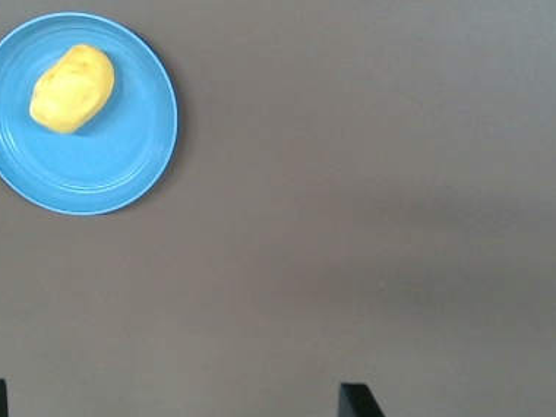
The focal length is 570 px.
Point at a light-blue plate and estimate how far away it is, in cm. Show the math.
Location: (97, 170)
Opposite edges: (76, 12), (76, 214)
Apparent size = 214 − 12 = 202 px
Physical size ≈ 20.2 cm
Depth = focal length × physical size ÷ apparent size = 570 × 20.2 ÷ 202 = 57.0 cm
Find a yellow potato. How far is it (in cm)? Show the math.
Location: (73, 89)
Opposite edges: (40, 123), (107, 57)
Apparent size = √((107 − 40)² + (123 − 57)²) = 94 px
Physical size ≈ 8.8 cm
Depth = focal length × physical size ÷ apparent size = 570 × 8.8 ÷ 94 = 53.4 cm
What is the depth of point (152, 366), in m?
0.652
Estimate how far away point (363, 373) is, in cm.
65.0
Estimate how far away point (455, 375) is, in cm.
64.8
